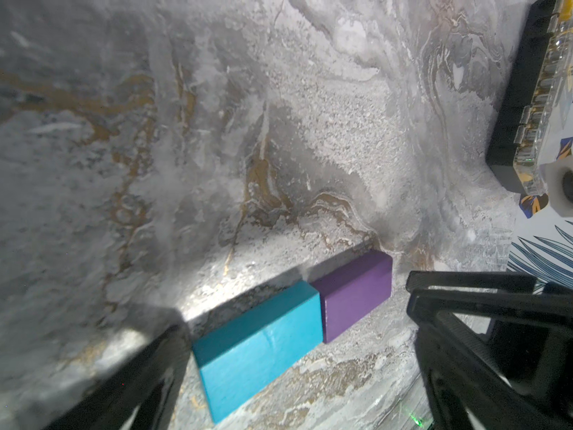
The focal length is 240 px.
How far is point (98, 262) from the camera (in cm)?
7.7
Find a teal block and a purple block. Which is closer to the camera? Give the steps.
Teal block: pixel (246, 353), depth ~ 9.9 cm
Purple block: pixel (354, 288), depth ~ 13.6 cm
Comparison: 9.9 < 13.6
Closer: teal block
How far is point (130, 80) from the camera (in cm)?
7.4
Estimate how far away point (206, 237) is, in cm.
9.7
